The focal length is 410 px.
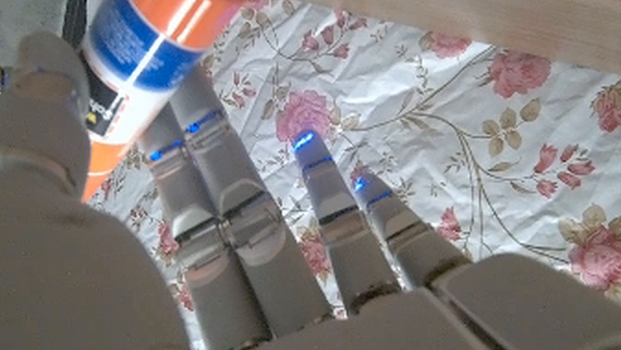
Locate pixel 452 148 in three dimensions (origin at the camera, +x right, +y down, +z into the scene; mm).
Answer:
(169, -27, 503)

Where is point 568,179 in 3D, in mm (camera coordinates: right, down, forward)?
(275, 6, 449)

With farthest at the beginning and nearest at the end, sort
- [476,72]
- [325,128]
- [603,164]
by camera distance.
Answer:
[325,128] → [476,72] → [603,164]

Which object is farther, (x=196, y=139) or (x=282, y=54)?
(x=282, y=54)

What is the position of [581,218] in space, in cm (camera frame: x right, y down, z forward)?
(28.4, 4.3, 43.8)

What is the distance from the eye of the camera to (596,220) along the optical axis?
433 mm

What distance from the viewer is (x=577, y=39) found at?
1.280 feet

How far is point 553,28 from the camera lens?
0.384 meters

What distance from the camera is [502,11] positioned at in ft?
1.277

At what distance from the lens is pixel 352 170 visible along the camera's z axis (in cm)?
56.4

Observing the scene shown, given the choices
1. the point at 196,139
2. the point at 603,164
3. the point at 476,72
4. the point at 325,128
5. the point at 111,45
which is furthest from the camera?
the point at 325,128

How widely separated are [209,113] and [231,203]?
28mm

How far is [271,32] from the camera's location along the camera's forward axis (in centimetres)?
61.4

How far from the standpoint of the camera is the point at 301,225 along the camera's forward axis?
23.42 inches

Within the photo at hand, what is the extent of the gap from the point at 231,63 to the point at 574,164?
0.468 metres

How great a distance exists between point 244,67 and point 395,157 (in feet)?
0.861

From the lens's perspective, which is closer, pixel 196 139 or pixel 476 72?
pixel 196 139

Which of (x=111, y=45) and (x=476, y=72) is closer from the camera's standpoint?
(x=111, y=45)

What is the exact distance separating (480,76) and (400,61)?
0.095m

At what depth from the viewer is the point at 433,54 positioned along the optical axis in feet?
1.710

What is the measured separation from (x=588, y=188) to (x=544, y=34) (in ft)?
0.515

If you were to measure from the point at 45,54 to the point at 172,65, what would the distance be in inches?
1.19

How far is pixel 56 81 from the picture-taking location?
9.7cm
